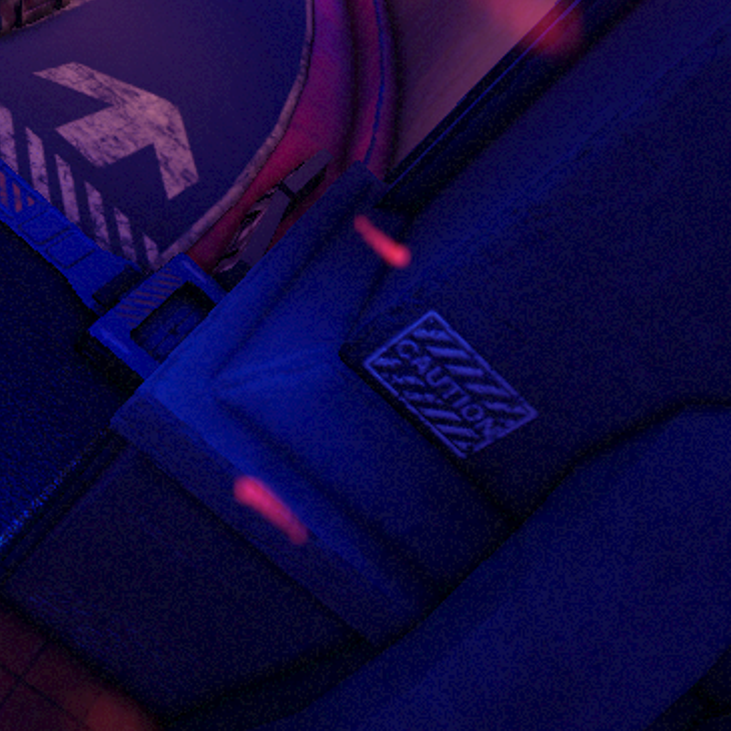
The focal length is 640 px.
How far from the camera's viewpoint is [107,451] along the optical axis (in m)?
7.53

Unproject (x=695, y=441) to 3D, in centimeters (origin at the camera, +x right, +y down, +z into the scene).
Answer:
(170, 39, 341)

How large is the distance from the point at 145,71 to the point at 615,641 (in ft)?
43.5

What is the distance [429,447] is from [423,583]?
86cm

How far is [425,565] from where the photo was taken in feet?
13.5

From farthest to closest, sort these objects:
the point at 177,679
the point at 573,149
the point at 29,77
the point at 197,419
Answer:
the point at 29,77
the point at 177,679
the point at 197,419
the point at 573,149

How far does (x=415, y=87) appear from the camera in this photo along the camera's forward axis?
1687cm

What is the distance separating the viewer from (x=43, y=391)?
7.58m

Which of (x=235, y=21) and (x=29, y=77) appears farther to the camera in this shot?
(x=235, y=21)

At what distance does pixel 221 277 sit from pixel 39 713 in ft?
21.0

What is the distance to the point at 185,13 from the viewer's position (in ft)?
49.8

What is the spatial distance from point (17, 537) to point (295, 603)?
3.63 m

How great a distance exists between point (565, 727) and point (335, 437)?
77.0 inches

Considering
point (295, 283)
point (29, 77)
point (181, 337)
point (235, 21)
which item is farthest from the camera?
point (235, 21)

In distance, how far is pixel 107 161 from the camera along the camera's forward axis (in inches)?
414

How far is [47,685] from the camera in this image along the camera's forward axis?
588 centimetres

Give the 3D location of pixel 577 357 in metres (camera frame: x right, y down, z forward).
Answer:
(1.13, -0.05, 3.49)

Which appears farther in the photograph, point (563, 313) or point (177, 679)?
point (177, 679)

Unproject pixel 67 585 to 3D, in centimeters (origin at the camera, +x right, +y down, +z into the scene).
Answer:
(-261, 191, 548)

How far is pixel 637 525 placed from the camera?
3351mm

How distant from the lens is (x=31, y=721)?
5.65 metres

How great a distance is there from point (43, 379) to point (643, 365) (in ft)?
22.6

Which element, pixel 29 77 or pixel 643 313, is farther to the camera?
pixel 29 77
